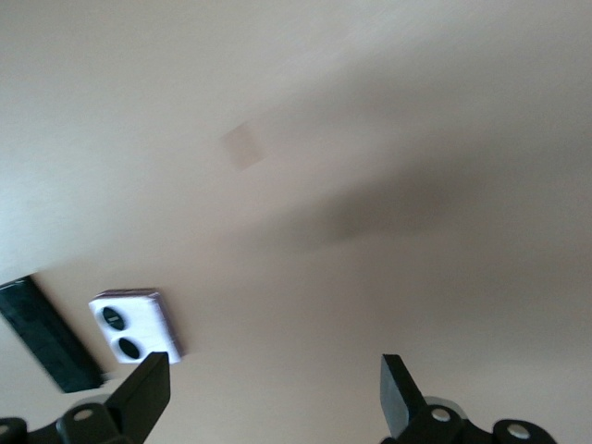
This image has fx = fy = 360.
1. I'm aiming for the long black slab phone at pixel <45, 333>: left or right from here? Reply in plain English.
Relative to the end effector, the long black slab phone at pixel <45, 333> falls on the left.
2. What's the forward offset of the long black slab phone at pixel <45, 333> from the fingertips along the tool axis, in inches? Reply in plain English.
Counting only the direction the gripper points, the long black slab phone at pixel <45, 333> is ahead of the jaw tips by 9.3 inches.
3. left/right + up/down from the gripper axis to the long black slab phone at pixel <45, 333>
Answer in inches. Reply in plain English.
The alignment correction needed for the long black slab phone at pixel <45, 333> in the tool frame is 11.0 inches to the left and 3.2 inches down.
